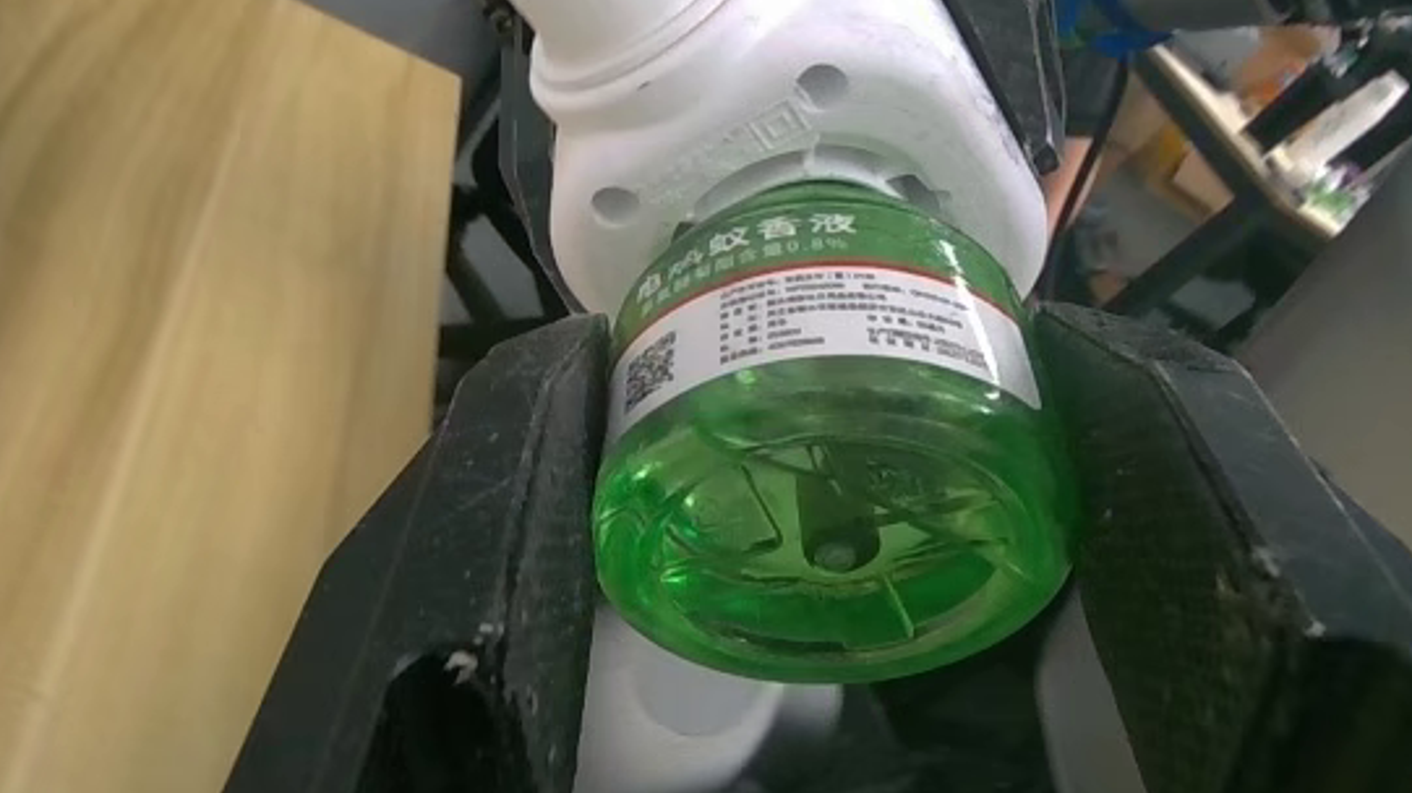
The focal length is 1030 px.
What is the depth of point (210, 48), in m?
0.473
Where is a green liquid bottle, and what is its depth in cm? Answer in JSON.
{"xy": [831, 473], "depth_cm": 8.3}
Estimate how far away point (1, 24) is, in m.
0.407
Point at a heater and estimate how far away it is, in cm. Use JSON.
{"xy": [742, 32], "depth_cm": 10.4}
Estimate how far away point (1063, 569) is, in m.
0.087
